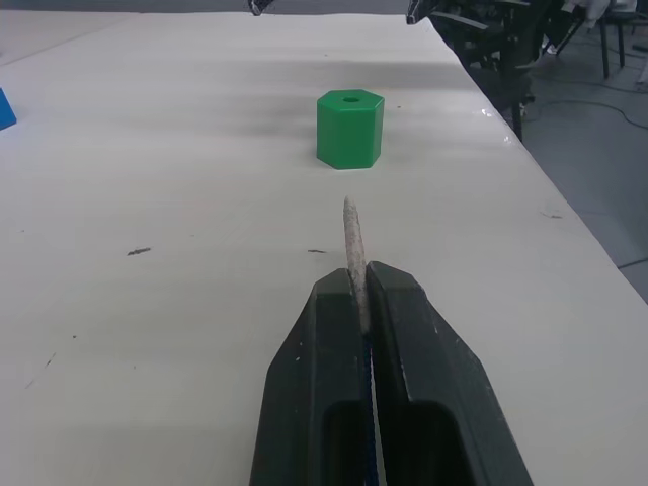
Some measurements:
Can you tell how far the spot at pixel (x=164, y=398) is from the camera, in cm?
approximately 9.7 cm
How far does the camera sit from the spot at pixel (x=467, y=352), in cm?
approximately 6.8 cm
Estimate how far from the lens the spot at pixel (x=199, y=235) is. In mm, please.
approximately 147 mm
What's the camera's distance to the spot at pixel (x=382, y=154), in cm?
approximately 20.3 cm
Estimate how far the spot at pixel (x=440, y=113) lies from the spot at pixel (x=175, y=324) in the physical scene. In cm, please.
approximately 20.3 cm
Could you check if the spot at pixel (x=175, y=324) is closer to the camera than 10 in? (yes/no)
yes
